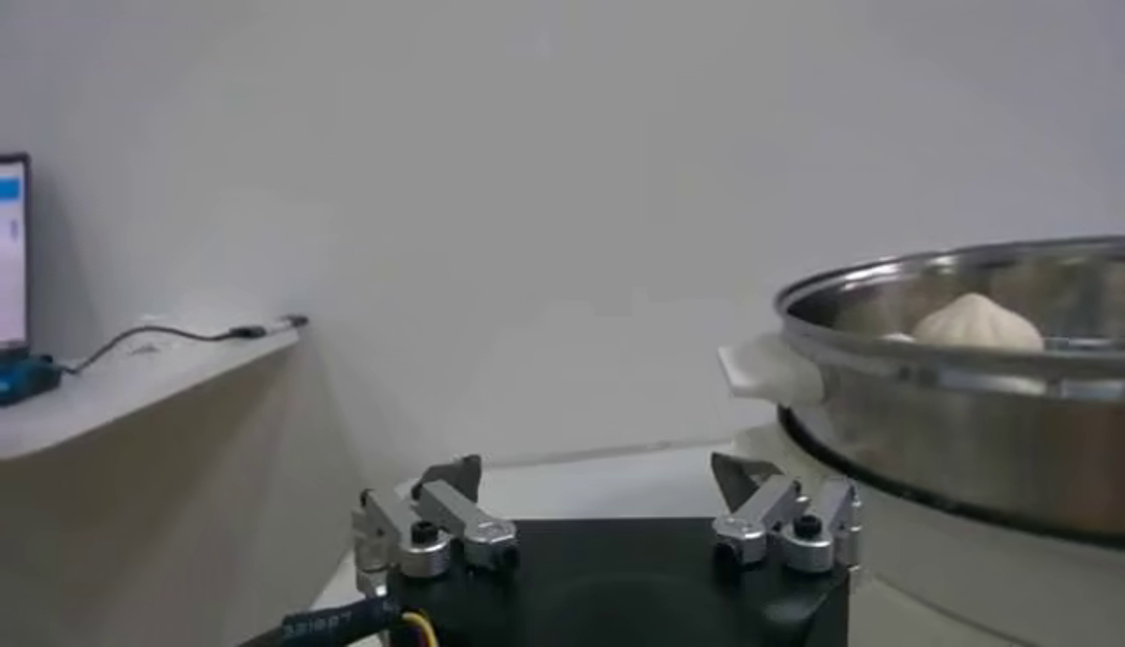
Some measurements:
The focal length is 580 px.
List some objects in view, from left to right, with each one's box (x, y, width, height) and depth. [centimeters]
1. laptop: [0, 153, 32, 214], 67.0 cm
2. metal steamer pot: [719, 237, 406, 308], 21.5 cm
3. white steamed bun: [912, 294, 132, 58], 36.9 cm

